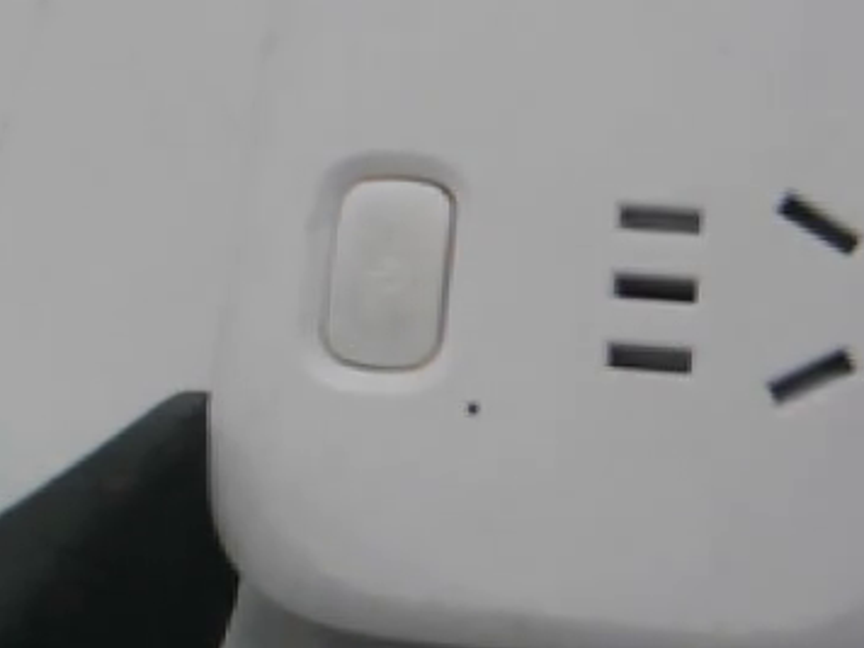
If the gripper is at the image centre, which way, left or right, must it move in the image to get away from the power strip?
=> left
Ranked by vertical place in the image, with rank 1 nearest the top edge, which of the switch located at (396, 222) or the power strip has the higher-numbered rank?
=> the power strip
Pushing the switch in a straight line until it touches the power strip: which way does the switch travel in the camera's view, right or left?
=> right
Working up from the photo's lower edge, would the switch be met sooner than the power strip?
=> no
